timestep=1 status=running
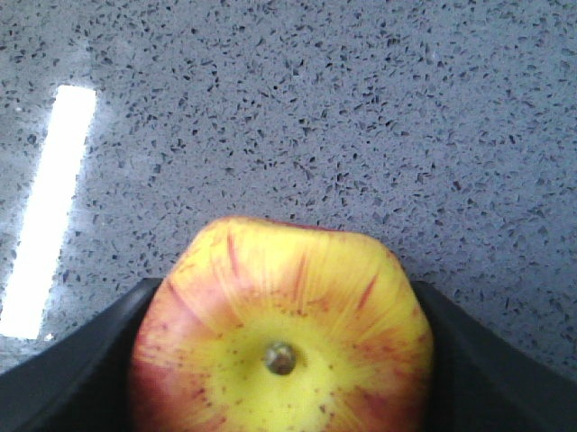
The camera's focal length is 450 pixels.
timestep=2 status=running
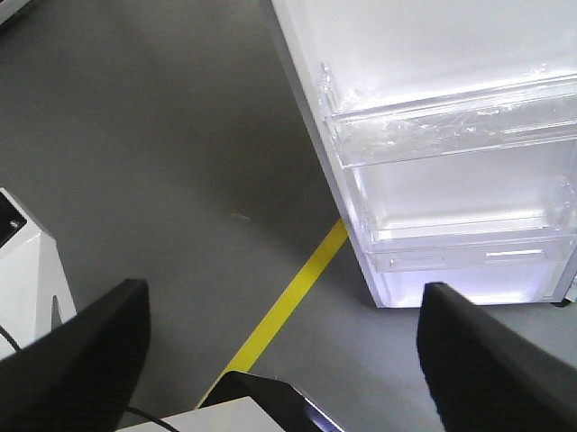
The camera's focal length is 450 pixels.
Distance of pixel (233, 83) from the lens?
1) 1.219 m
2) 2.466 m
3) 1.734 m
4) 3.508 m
3
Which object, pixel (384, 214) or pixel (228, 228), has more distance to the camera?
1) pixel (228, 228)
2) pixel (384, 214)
1
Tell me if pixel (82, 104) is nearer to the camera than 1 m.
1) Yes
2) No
2
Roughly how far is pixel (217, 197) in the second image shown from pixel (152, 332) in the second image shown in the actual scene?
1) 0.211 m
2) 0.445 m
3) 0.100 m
2
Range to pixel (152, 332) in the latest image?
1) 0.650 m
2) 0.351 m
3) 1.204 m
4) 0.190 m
3
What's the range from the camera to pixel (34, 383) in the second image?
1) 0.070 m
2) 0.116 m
1
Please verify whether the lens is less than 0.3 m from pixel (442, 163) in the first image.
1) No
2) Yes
2
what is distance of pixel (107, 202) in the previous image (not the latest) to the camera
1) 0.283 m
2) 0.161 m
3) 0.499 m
2
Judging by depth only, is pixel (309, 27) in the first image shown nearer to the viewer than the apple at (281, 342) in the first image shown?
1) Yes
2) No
2
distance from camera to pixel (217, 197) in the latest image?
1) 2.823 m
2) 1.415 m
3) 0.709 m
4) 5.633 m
2
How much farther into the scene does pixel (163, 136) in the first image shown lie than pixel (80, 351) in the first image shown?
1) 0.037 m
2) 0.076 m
2
